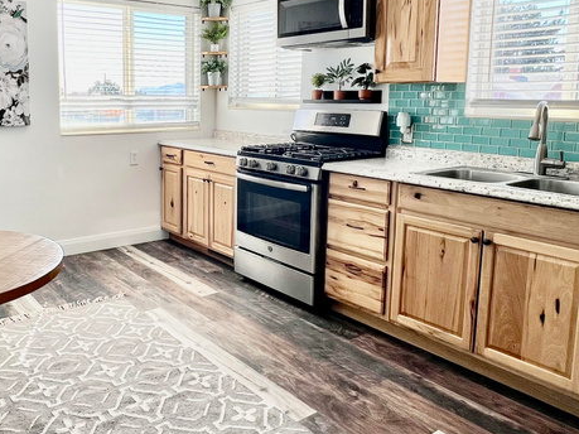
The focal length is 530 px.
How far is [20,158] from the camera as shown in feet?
12.3

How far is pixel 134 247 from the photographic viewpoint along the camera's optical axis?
4552 mm

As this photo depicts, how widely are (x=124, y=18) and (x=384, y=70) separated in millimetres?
2315

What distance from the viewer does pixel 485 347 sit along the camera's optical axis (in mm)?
2751

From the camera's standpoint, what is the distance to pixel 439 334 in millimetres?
2898

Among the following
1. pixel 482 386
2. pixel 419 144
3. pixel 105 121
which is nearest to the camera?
pixel 482 386

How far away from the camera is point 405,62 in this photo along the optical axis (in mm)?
3227

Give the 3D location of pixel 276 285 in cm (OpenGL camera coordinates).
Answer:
(-13, -44, -361)

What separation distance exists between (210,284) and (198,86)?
208cm

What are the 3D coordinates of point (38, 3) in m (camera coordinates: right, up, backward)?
(-1.94, 1.65, -3.65)

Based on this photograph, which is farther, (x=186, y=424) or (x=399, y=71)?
(x=399, y=71)

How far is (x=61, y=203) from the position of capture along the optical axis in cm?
409

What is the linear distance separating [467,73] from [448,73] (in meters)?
0.13

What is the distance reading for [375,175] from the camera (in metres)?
2.98

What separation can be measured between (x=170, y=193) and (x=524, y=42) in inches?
114

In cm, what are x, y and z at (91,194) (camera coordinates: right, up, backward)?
(-171, 19, -427)

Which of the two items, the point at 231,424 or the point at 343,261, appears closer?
the point at 231,424

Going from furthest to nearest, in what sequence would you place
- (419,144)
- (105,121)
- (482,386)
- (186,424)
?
(105,121) → (419,144) → (482,386) → (186,424)

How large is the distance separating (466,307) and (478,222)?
16.2 inches

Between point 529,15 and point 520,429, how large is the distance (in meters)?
2.07

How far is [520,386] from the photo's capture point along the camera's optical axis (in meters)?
2.75

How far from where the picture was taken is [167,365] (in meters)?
2.64

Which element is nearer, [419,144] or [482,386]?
[482,386]
